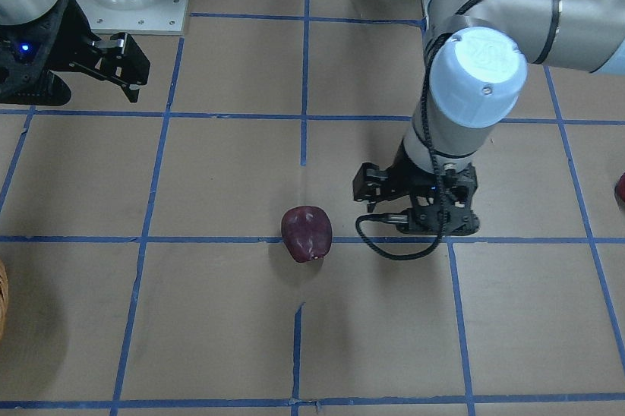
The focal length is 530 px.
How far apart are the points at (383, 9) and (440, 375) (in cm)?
71.7
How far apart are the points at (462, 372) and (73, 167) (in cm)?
71.1
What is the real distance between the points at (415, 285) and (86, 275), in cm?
50.4
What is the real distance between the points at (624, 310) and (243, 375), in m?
0.59
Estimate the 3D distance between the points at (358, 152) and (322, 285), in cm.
24.7
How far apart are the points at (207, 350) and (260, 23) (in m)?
0.64
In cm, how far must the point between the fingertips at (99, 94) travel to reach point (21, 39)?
17.5
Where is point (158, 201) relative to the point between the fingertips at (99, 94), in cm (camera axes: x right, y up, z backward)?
-1.8, -14.5, -25.1
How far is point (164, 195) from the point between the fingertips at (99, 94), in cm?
29.1
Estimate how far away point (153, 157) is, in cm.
91.5
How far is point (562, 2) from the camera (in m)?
0.50
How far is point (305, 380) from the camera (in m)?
0.75
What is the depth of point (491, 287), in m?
0.83
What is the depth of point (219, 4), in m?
1.10
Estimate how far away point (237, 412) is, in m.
0.72
